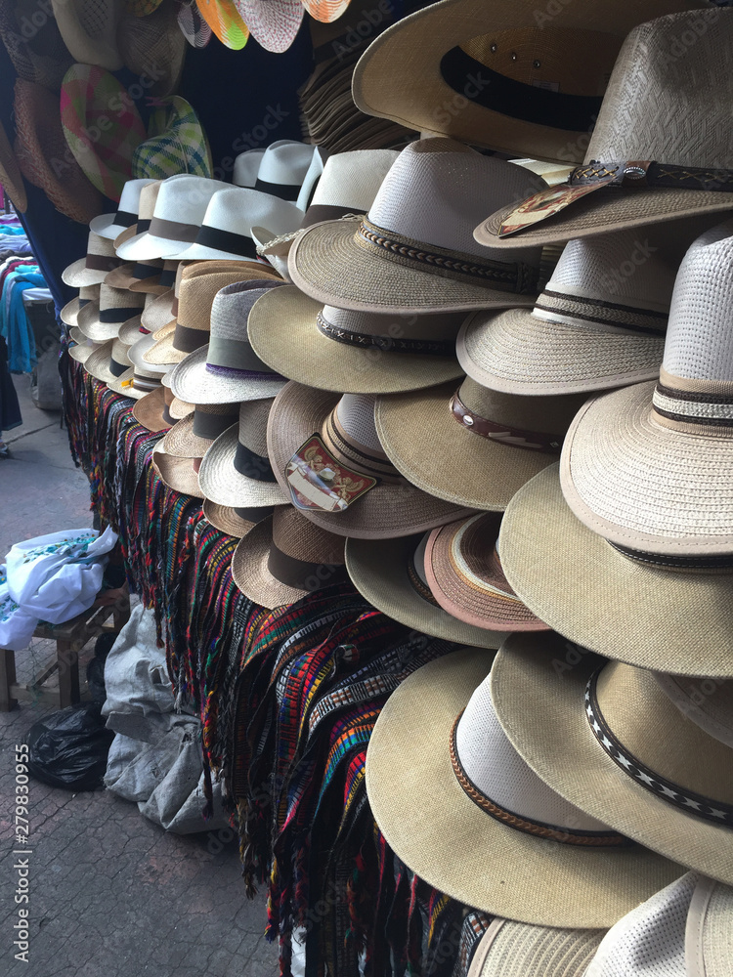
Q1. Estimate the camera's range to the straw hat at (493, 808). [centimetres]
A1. 103.1 cm

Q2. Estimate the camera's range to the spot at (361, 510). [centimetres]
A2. 128.7 cm

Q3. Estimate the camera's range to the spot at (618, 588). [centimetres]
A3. 89.1 cm

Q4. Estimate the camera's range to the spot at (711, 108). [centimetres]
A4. 90.8 cm

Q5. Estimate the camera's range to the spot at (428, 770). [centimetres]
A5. 109.1 cm

